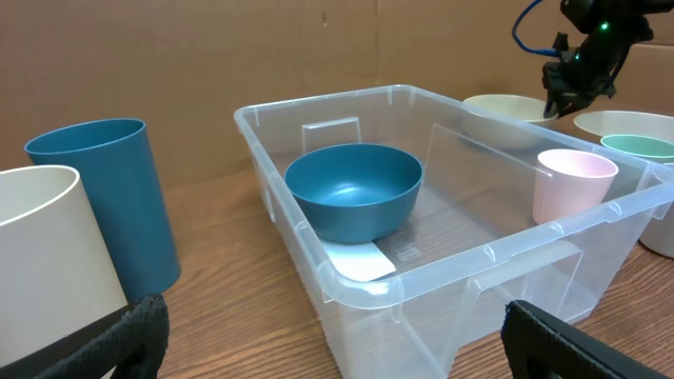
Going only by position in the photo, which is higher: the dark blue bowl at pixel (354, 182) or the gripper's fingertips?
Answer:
The dark blue bowl at pixel (354, 182) is higher in the photo.
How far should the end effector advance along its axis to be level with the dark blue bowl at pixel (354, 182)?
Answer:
Looks like 37.3 cm.
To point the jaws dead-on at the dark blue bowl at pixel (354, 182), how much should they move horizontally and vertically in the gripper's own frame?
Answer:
To line the gripper up with the dark blue bowl at pixel (354, 182) in its own frame, it should move 2.2 cm to the right and 13.3 cm down.
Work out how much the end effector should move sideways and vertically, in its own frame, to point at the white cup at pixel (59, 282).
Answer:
Aligning the claw with the white cup at pixel (59, 282) in gripper coordinates takes 16.9 cm to the left and 6.8 cm down.
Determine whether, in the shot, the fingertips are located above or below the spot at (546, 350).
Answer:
The fingertips appear above the spot at (546, 350) in the shot.
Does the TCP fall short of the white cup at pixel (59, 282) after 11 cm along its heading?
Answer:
No
